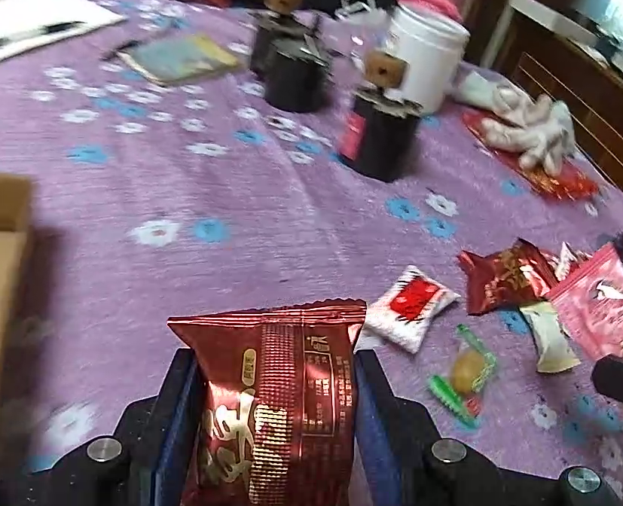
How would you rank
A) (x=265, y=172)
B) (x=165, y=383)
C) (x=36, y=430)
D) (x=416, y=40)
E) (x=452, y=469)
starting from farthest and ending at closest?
(x=416, y=40), (x=265, y=172), (x=36, y=430), (x=165, y=383), (x=452, y=469)

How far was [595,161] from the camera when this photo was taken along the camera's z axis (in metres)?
1.02

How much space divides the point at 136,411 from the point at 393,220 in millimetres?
266

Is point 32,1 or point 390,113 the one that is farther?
point 32,1

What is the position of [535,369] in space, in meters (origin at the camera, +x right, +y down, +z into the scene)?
(0.146, 0.075, 0.269)

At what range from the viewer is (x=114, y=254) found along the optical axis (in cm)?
23.7

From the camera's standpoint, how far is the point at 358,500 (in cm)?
18.1

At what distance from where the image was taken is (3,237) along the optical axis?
0.22 meters

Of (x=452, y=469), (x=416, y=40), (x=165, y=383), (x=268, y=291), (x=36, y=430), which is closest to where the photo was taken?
(x=452, y=469)

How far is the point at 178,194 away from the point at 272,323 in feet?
0.63

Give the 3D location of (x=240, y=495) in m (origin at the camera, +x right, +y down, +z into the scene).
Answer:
(-0.015, 0.056, 0.095)

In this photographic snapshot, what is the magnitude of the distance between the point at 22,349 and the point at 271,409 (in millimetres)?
147

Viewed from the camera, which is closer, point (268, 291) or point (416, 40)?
point (268, 291)

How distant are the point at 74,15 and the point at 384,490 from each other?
1.886 ft

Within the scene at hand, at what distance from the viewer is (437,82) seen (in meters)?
0.47

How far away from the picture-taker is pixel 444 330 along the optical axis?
27.1 centimetres

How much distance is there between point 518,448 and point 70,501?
0.23m

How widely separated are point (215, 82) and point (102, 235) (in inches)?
9.21

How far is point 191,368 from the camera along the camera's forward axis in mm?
106

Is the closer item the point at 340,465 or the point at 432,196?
the point at 340,465

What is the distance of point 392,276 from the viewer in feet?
0.95

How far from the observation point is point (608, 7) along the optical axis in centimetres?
121.4

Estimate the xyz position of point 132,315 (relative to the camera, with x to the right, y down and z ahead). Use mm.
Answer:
(-88, 31, 215)
